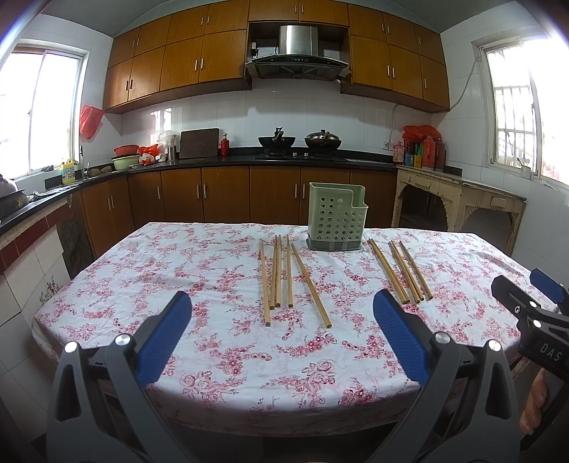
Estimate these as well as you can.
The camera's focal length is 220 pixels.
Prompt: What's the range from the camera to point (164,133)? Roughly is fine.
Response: Close to 1.9 metres.

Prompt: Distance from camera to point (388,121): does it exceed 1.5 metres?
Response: yep

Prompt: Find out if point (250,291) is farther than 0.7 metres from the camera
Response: nope

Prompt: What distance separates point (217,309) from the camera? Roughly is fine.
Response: That's 0.3 metres.

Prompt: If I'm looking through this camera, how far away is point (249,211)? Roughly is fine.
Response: Its depth is about 1.7 metres.

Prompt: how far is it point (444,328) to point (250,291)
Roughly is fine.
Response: Around 0.3 metres.

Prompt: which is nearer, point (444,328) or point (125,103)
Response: Point (444,328) is closer to the camera.

